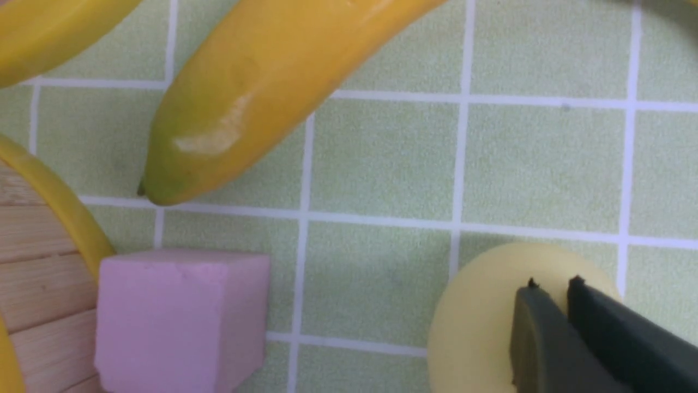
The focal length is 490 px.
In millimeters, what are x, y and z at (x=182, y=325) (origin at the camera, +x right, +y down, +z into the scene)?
(-47, 32, 133)

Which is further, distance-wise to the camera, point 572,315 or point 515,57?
point 515,57

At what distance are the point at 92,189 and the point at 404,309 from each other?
0.116m

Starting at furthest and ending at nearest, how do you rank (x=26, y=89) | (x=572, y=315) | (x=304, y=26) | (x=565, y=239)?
(x=26, y=89) → (x=565, y=239) → (x=304, y=26) → (x=572, y=315)

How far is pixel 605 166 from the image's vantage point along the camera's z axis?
15.6 centimetres

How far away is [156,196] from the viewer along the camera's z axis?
0.148 meters

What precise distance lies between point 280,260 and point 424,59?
8.2 cm

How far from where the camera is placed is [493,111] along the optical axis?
0.521 ft

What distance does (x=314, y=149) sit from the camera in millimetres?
166

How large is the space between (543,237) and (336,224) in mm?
67

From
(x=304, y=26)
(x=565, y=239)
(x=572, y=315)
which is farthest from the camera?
(x=565, y=239)

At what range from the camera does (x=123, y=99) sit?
174 mm

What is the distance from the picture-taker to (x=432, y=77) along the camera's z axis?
0.161m

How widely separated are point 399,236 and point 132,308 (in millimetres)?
82

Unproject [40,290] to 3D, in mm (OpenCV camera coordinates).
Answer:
(-84, 22, 130)

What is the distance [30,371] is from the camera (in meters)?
0.119

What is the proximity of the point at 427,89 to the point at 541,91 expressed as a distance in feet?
0.117

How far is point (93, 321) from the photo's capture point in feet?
0.472

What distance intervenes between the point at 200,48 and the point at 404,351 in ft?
0.370

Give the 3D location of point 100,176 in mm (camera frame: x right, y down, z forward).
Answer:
(-91, -10, 174)

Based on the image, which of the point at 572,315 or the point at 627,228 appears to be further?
the point at 627,228

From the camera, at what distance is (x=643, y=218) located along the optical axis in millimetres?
154
